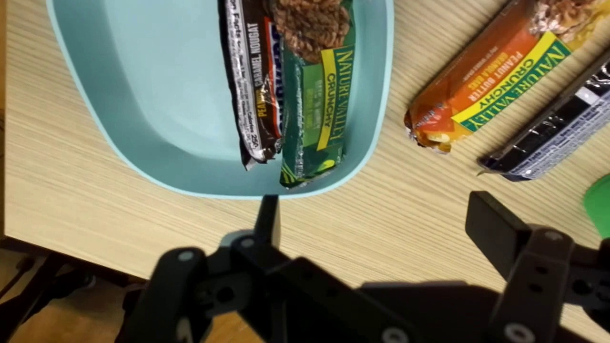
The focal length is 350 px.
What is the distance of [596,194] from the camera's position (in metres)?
0.274

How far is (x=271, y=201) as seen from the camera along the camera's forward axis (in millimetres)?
147

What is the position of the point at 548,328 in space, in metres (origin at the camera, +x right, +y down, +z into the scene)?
(0.050, 0.033, 0.073)

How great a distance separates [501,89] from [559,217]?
0.167 m

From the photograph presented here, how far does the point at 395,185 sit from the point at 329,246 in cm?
9.6

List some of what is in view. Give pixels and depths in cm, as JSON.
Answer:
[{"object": "brown-wrapped caramel-nougat candy bar", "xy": [258, 85], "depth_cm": 20.5}]

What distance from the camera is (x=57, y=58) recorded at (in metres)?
0.236

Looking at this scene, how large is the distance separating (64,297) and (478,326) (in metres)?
1.995

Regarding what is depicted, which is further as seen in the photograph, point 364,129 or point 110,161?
point 110,161

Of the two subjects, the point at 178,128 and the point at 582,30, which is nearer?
the point at 582,30

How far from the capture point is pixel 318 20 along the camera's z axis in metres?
0.183

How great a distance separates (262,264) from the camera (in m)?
0.102

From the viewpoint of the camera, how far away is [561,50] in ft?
0.622

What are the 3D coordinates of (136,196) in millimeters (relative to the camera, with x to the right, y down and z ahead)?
(-154, 22, 315)

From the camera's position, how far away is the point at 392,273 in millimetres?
364

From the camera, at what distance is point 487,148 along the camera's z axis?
0.262 meters

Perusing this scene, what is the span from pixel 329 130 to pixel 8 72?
0.227 meters

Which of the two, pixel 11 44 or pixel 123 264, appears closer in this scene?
pixel 11 44
